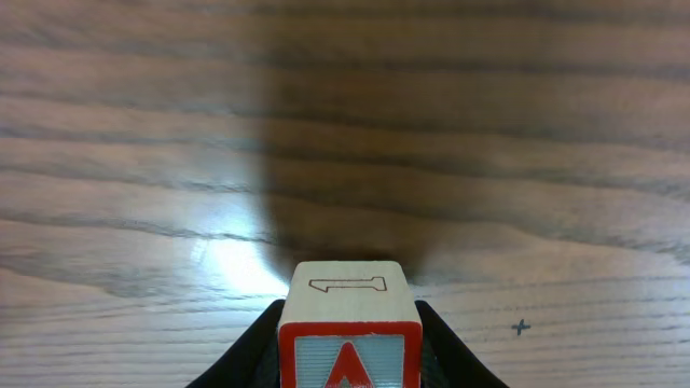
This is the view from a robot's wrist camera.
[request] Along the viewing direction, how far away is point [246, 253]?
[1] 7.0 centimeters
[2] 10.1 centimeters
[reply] 2
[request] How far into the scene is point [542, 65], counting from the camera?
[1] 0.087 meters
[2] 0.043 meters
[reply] 1
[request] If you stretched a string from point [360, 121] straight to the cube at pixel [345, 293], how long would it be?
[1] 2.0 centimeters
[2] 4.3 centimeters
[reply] 2
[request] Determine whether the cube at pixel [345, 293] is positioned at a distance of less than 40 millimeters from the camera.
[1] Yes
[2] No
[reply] 2
